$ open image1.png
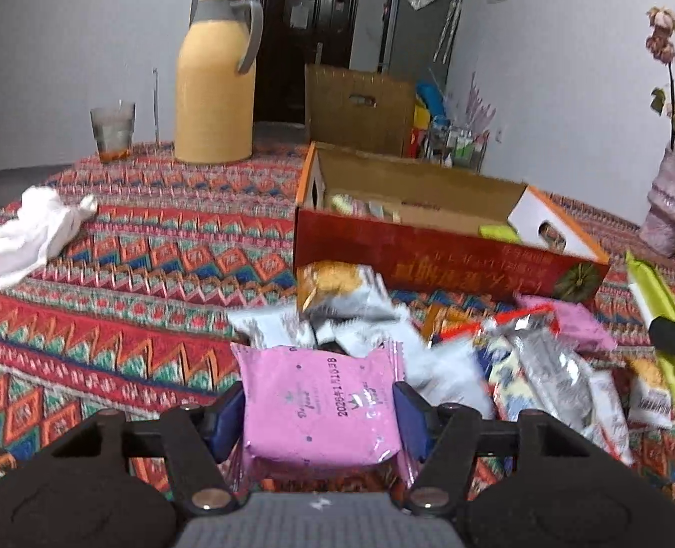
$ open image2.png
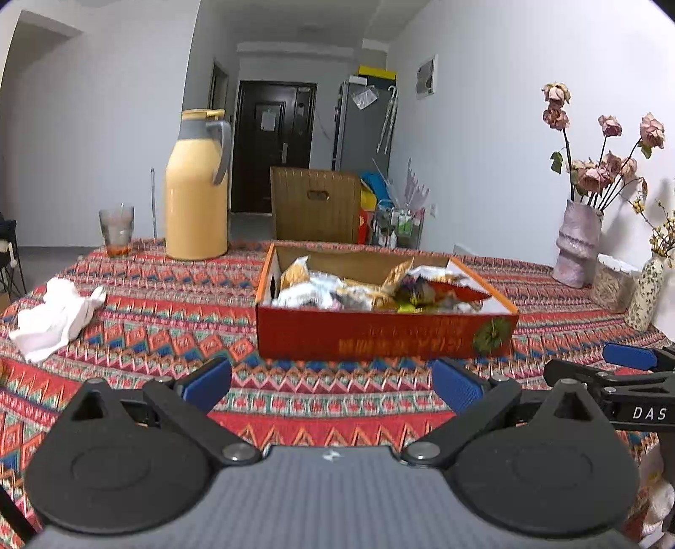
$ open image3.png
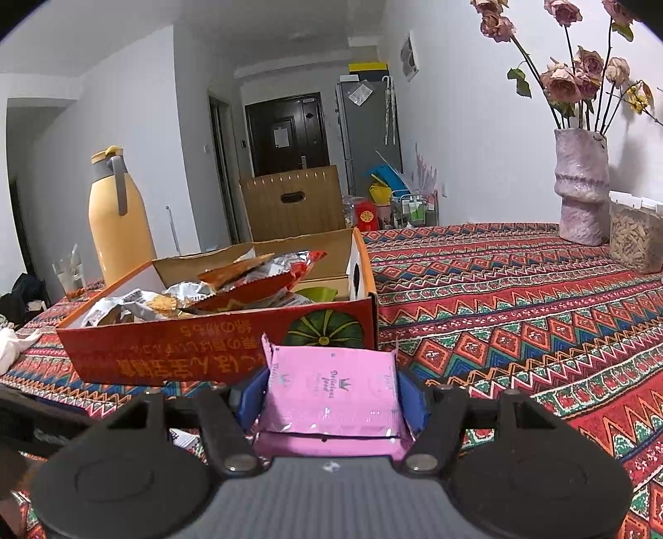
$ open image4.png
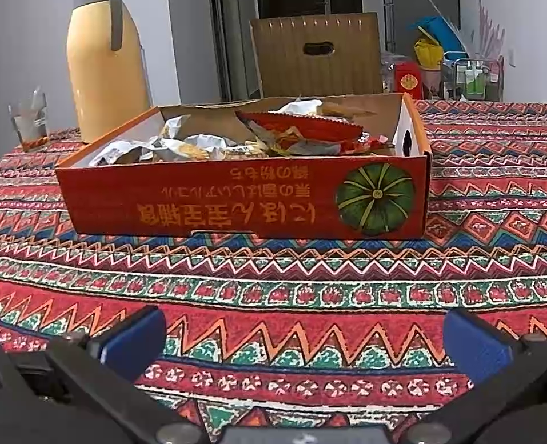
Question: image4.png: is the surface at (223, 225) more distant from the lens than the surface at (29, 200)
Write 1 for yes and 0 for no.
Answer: 0

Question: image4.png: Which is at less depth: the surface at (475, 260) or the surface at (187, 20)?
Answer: the surface at (475, 260)

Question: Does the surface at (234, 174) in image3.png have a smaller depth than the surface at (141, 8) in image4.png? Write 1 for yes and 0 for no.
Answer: 0

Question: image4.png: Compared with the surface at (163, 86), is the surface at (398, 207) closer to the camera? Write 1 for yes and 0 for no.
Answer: 1

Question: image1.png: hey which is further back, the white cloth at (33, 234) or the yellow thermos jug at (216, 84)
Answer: the yellow thermos jug

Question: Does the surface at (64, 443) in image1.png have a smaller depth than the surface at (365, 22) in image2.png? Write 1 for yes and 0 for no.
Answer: 1

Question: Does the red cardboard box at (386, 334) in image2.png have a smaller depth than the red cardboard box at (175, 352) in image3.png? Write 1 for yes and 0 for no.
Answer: 0

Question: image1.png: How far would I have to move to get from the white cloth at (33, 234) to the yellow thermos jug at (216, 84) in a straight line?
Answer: 36.3 centimeters

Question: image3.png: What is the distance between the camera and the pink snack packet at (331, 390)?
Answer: 12.3 centimeters

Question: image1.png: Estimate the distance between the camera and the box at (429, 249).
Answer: 30.9 centimeters

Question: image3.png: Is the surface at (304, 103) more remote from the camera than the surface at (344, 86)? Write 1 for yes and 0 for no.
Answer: 1

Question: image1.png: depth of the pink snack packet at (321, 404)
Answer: 12.6 centimeters

